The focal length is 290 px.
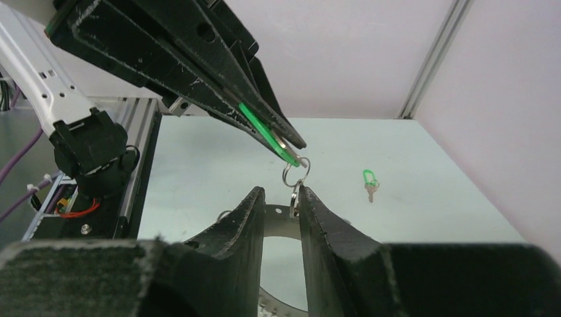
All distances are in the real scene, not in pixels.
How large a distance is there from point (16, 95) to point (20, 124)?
0.098 meters

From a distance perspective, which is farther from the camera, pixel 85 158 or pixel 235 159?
pixel 235 159

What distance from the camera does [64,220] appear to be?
430mm

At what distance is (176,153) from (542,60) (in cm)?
72.3

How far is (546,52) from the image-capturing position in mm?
516

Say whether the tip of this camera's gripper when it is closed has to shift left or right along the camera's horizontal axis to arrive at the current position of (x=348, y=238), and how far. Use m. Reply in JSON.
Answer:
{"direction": "right", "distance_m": 0.019}

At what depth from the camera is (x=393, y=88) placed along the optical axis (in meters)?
0.824

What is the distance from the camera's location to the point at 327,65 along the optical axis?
0.740 metres

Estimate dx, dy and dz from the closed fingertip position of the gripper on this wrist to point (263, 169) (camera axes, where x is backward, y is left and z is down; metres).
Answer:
(-0.437, 0.039, 0.003)

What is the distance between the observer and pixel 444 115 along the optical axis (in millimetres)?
745

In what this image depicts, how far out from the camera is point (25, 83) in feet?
1.179

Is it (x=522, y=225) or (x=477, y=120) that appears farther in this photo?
(x=477, y=120)

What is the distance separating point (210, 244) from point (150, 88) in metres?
0.144

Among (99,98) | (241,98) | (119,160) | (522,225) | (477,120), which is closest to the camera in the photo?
(241,98)

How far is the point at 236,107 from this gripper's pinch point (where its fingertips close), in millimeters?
53

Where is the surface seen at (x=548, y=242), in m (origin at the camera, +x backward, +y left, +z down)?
(-0.514, -0.483, 0.150)

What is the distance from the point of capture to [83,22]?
0.120 metres

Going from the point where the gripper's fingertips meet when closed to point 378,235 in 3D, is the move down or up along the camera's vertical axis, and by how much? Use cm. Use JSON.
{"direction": "down", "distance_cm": 11.7}

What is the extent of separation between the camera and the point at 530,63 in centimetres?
53.9

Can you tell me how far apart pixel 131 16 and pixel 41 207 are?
1.553 feet

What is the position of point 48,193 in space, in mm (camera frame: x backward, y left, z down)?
(-469, 390, 57)

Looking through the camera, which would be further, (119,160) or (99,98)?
(99,98)

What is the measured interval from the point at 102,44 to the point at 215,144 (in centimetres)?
50.4

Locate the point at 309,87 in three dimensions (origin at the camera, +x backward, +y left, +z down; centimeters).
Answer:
(-77.6, -7.2, -19.7)

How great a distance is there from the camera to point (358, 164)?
0.642 m

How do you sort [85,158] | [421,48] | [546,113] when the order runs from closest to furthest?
[85,158]
[546,113]
[421,48]

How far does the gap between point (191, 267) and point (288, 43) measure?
71.1 centimetres
